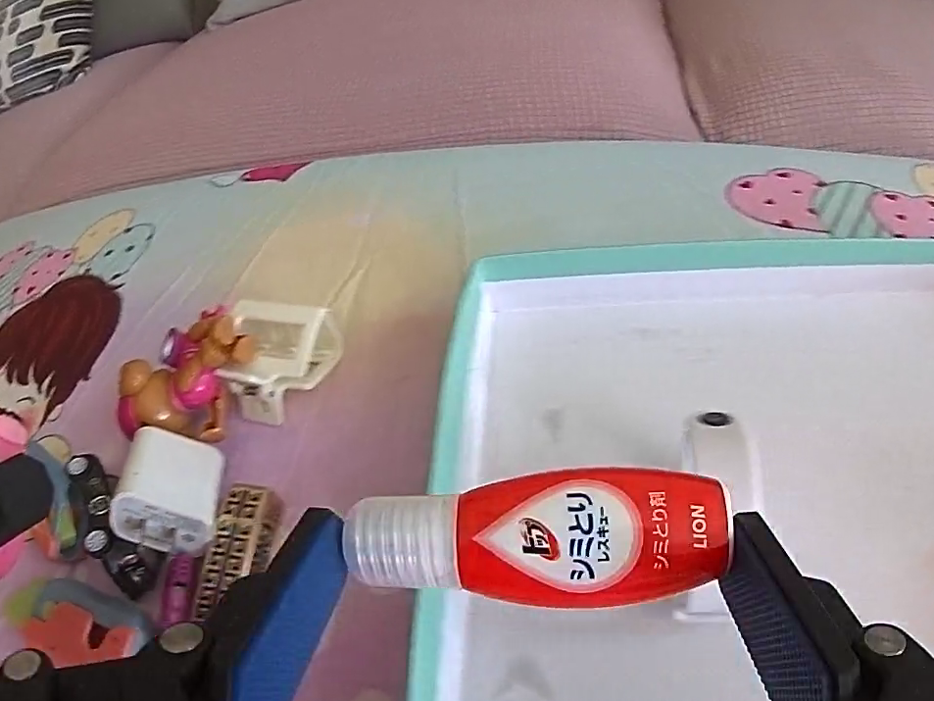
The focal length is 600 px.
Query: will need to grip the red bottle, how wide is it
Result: 1.0 inches.
